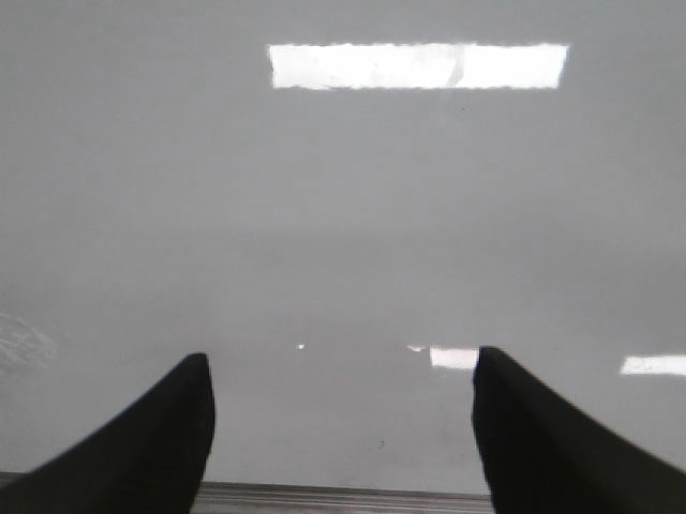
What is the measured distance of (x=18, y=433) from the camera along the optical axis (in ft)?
1.016

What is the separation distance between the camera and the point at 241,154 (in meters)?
0.322

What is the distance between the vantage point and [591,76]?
1.050ft

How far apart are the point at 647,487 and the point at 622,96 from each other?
0.307 m

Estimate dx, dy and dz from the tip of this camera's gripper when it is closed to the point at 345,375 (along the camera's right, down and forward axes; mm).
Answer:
(-2, 44, 190)

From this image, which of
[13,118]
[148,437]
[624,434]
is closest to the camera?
[148,437]

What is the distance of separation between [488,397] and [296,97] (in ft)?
0.846

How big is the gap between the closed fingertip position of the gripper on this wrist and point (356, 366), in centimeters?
19.4

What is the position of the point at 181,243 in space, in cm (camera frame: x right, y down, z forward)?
(-10.0, -0.1, 31.8)

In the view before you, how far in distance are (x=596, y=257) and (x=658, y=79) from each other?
0.115 metres

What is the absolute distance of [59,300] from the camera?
0.317 meters

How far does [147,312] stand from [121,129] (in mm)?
114

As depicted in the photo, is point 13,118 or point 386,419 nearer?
point 386,419

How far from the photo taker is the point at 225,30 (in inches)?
12.98

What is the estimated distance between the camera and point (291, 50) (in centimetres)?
32.7

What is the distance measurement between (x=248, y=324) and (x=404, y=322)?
0.304ft

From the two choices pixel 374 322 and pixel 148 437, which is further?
pixel 374 322

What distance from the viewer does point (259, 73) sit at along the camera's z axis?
32.7cm

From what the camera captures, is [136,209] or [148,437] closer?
[148,437]

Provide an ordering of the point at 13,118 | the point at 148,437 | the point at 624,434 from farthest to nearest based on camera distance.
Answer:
the point at 13,118 > the point at 624,434 > the point at 148,437

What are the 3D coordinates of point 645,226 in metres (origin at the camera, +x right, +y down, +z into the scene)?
(0.175, -0.011, 0.311)

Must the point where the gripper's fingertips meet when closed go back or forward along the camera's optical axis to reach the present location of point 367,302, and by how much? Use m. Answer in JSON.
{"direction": "forward", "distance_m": 0.194}

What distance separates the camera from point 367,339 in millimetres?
309

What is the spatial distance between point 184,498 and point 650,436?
11.53 inches

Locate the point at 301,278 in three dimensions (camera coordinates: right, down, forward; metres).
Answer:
(-0.027, 0.020, 0.313)

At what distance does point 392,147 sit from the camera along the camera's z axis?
320mm

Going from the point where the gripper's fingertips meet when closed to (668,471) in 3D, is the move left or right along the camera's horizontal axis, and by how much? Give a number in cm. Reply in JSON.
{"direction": "right", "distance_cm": 4.2}
